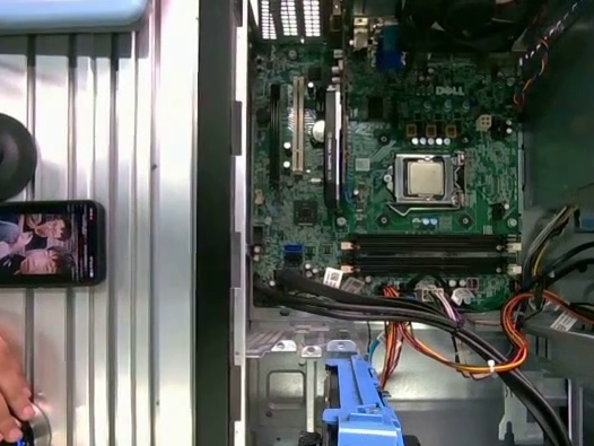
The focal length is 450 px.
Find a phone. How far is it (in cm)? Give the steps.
Position in the image: (28, 243)
Edge pixels: (38, 201), (38, 286)
Size in pixels = 286 − 201 = 85 px
Actual size ≈ 7.8 cm
Distance = focal length × actual size / size in pixels = 450 × 7.8 / 85 = 41.3 cm
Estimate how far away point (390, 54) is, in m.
0.398
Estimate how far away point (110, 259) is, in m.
0.421
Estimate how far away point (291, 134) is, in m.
0.402
